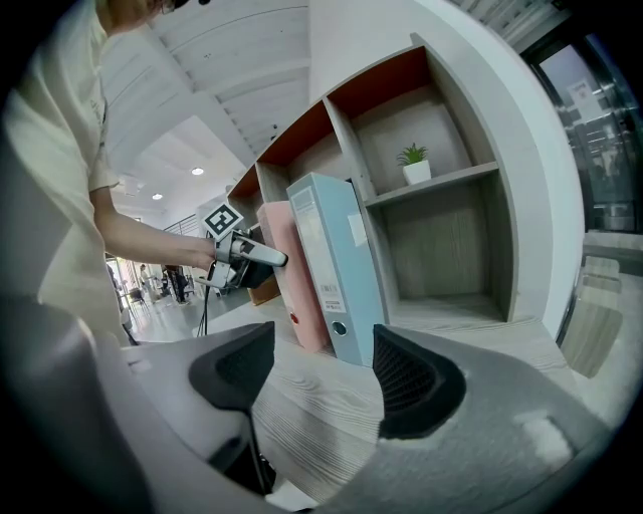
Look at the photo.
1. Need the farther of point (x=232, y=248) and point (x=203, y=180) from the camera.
point (x=203, y=180)
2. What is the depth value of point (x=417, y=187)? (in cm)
21.8 cm
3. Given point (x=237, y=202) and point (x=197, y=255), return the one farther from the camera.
point (x=237, y=202)
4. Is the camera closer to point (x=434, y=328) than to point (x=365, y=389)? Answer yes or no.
no
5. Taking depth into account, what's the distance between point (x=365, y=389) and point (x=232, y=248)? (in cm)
31.0 cm
